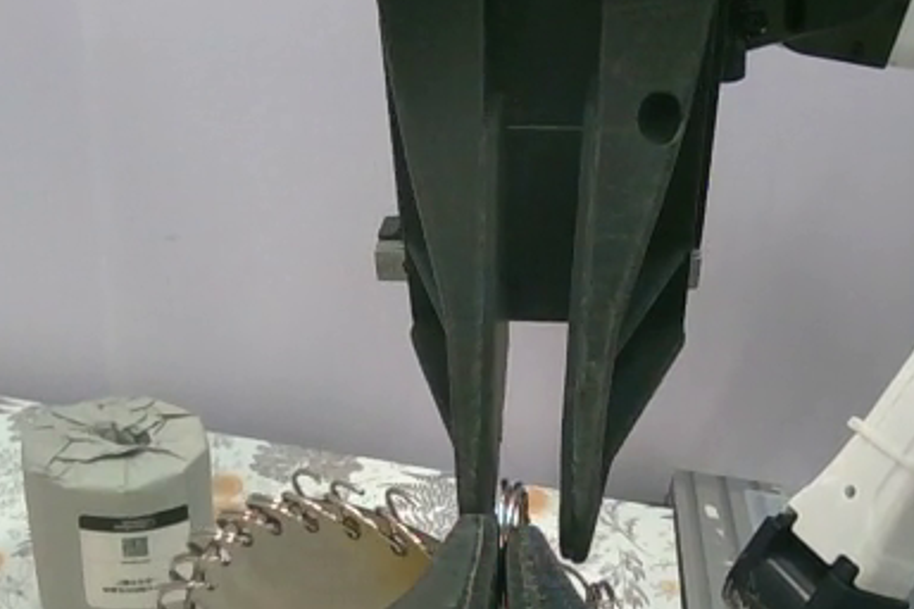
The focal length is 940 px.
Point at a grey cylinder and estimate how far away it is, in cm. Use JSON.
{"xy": [117, 467], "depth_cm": 53.9}
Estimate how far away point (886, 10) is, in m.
0.288
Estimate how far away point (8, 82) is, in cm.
70.6
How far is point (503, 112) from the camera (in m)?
0.182
